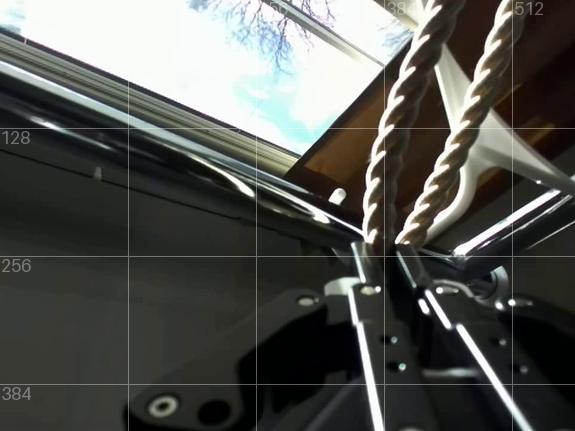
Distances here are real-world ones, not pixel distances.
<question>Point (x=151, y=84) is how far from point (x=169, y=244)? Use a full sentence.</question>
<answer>Measured in 3D, the distance from point (x=169, y=244) to point (x=151, y=84) is 41.2 centimetres.</answer>
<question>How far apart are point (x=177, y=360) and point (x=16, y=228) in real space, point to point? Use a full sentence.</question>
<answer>From point (x=177, y=360) to point (x=16, y=228) it is 47.9 centimetres.</answer>
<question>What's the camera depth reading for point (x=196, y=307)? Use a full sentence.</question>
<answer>Seen from the camera, point (x=196, y=307) lies at a depth of 118.8 centimetres.</answer>
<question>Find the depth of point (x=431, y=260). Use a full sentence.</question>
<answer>The estimated depth of point (x=431, y=260) from the camera is 28.3 centimetres.</answer>
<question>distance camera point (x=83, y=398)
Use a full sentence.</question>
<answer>Point (x=83, y=398) lies at roughly 95.1 centimetres from the camera.</answer>
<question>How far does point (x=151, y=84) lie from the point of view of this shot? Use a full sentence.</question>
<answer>Point (x=151, y=84) sits 106.3 centimetres from the camera.</answer>
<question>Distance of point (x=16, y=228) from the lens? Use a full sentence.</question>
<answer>Seen from the camera, point (x=16, y=228) lies at a depth of 99.4 centimetres.</answer>
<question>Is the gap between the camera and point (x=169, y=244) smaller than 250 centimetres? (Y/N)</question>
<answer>Y</answer>
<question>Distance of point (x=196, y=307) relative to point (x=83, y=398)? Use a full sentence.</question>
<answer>distance from point (x=83, y=398) to point (x=196, y=307) is roughly 33.6 centimetres</answer>
